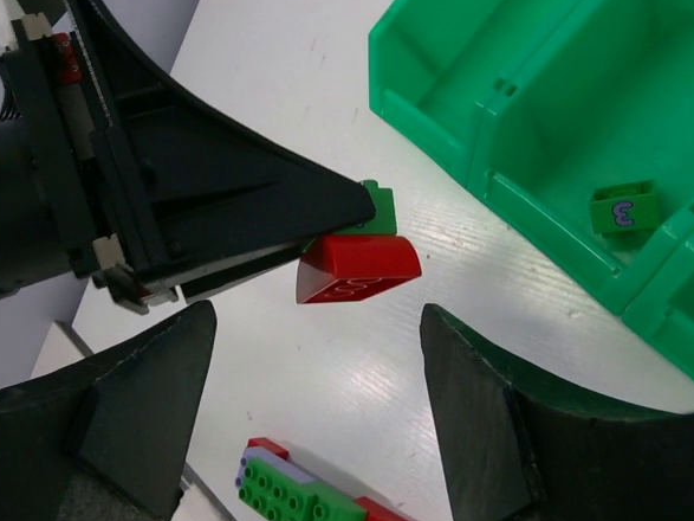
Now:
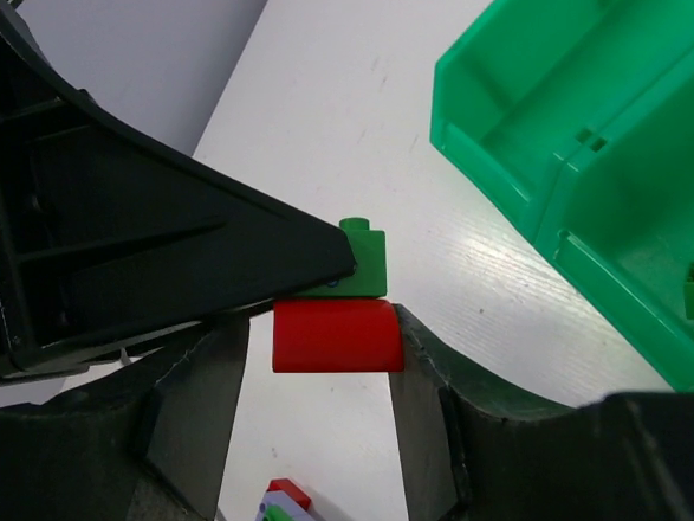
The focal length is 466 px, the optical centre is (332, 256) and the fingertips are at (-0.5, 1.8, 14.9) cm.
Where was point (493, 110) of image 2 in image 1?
[424, 75]
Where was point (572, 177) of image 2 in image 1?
[492, 120]
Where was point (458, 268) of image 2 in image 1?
[404, 221]
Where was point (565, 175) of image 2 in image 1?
[486, 120]
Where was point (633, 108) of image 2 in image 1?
[536, 57]
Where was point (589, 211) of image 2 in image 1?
[510, 151]
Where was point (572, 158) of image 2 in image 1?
[490, 103]
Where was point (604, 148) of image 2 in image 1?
[516, 93]
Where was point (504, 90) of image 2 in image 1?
[432, 57]
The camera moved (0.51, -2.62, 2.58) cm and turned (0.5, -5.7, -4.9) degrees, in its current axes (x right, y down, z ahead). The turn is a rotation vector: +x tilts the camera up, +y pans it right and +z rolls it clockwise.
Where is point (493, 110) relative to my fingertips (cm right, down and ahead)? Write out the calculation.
Match in image 1: (424, 75)
Lens distortion: small
Without the rotation = (424, 75) rotated by (-0.5, 5.7, 4.9) degrees = (488, 86)
Parallax in y = 86 − 110 = -24 px
Pixels from centre = 86 − 256 = -170 px
Depth = (focal length × move down − pixels from centre × move ahead) ÷ parallax = (466 × (-2.62) − (-170) × 2.58) ÷ (-24) = (-1220.92 − (-438.6)) ÷ (-24) = -782.32 ÷ (-24) = 32.6 cm
Right of the camera = (x − centre x) × depth ÷ focal length = (493 − 332) × 32.6 ÷ 466 = 11.3 cm
Down from the camera = (y − centre y) × depth ÷ focal length = (110 − 256) × 32.6 ÷ 466 = -10.2 cm
From the fingertips = (right, down, depth) − fingertips = (11.3, -10.2, 32.6) − (-0.5, 1.8, 14.9) = (11.8, -12.0, 17.7) cm
Between the fingers? no
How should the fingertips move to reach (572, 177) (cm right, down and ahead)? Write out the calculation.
Match in image 1: (492, 120)
Lens distortion: small
Without the rotation = (492, 120) rotated by (-0.5, 5.7, 4.9) degrees = (557, 136)
Parallax in y = 136 − 177 = -41 px
Pixels from centre = 136 − 256 = -120 px
Depth = (focal length × move down − pixels from centre × move ahead) ÷ parallax = (466 × (-2.62) − (-120) × 2.58) ÷ (-41) = (-1220.92 − (-309.6)) ÷ (-41) = -911.32 ÷ (-41) = 22.2 cm
Right of the camera ≈ 11.6 cm
Down from the camera ≈ -3.8 cm
From the fingertips = (right, down, depth) − fingertips = (11.6, -3.8, 22.2) − (-0.5, 1.8, 14.9) = (12.1, -5.6, 7.3) cm
Between the fingers? no
